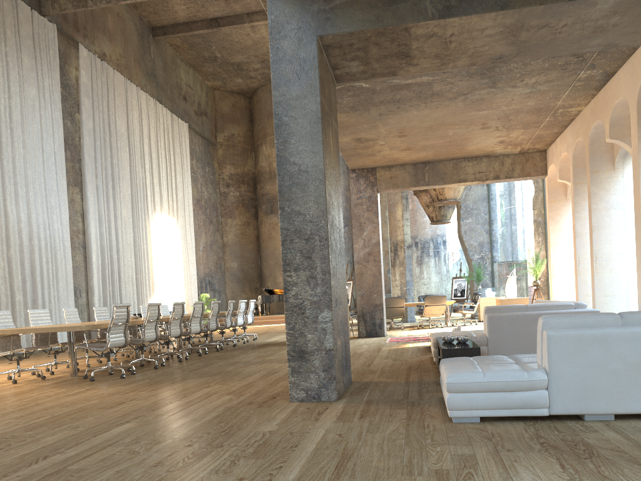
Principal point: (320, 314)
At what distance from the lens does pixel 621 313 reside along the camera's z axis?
150 inches

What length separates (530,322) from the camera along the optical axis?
689 centimetres

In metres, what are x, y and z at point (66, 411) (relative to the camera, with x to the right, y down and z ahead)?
(-2.41, 0.91, 5.22)

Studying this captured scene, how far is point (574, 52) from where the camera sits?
5.54 meters

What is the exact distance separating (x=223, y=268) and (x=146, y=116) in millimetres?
9034

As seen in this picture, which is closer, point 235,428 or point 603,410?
point 603,410

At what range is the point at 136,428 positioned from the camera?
14.0 ft

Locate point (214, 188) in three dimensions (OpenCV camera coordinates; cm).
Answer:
(-512, -612, 2656)

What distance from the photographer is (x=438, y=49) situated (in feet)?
17.3

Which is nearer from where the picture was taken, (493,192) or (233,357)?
(233,357)

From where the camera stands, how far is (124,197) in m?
17.8

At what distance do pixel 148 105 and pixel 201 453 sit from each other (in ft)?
62.8

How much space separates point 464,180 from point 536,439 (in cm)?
971

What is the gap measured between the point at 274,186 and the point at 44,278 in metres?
14.9

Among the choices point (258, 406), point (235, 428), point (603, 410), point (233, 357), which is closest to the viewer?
point (603, 410)

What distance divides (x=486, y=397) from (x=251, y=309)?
413 inches

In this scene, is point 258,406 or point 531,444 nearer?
point 531,444

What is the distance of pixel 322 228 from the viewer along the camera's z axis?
495cm

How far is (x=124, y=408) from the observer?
17.1 feet

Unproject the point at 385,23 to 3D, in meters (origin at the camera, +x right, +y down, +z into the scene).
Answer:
(0.56, -2.53, 4.79)

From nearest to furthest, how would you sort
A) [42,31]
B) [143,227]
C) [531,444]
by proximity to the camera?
1. [531,444]
2. [42,31]
3. [143,227]

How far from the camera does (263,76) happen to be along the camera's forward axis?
25897 mm

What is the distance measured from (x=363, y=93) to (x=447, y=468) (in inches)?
253
